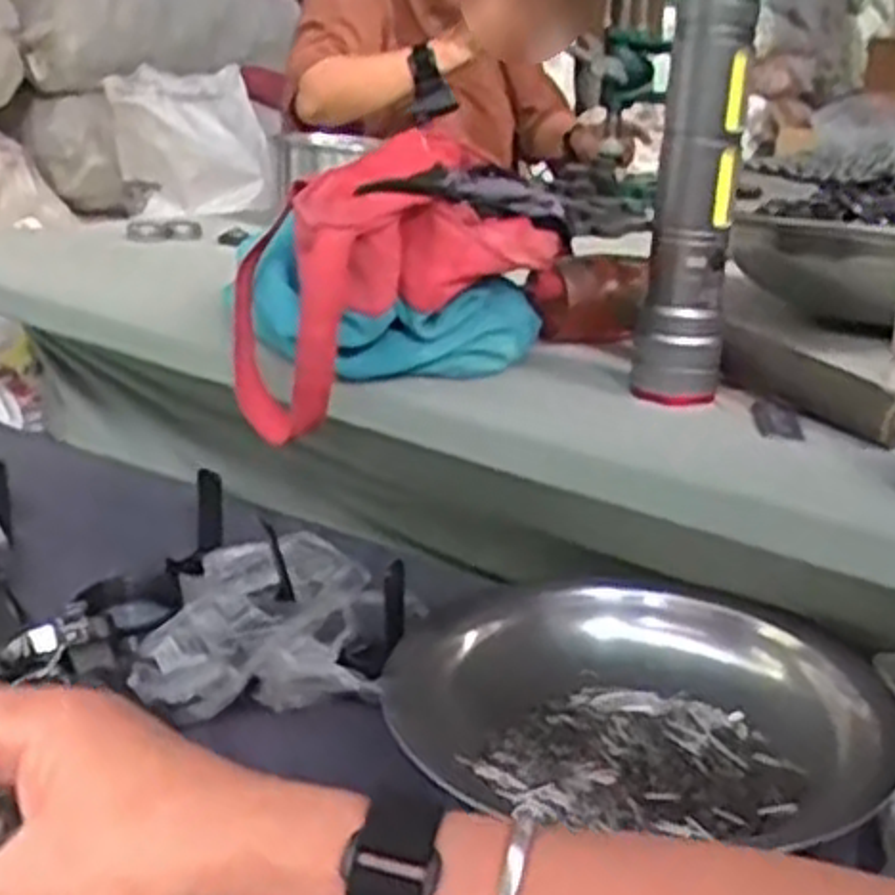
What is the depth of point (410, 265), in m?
0.611
